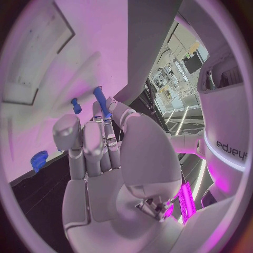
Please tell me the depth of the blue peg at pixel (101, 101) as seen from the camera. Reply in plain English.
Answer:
The blue peg at pixel (101, 101) appears at a camera distance of 129 millimeters.
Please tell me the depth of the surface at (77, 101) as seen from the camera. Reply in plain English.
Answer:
The surface at (77, 101) appears at a camera distance of 114 millimeters.
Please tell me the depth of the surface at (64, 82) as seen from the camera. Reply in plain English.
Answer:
The surface at (64, 82) appears at a camera distance of 65 millimeters.
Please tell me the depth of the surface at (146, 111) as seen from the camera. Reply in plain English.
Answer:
The surface at (146, 111) appears at a camera distance of 683 millimeters.
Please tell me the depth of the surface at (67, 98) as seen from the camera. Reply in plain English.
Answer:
The surface at (67, 98) appears at a camera distance of 89 millimeters.
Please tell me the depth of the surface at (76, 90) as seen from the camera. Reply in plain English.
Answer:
The surface at (76, 90) appears at a camera distance of 94 millimeters.
